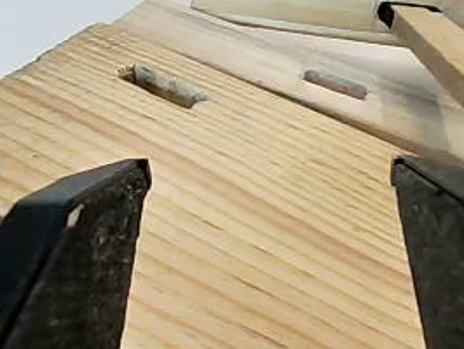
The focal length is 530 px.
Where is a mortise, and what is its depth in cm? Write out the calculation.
Location: (143, 77)
Edge pixels: (124, 68), (199, 101)
Size in pixels = √((199 - 124)² + (101 - 68)²) = 82 px
Actual size ≈ 3.8 cm
Distance = focal length × actual size / size in pixels = 530 × 3.8 / 82 = 24.6 cm
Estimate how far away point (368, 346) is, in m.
0.152
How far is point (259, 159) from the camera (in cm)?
20.3
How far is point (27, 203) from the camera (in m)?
0.074
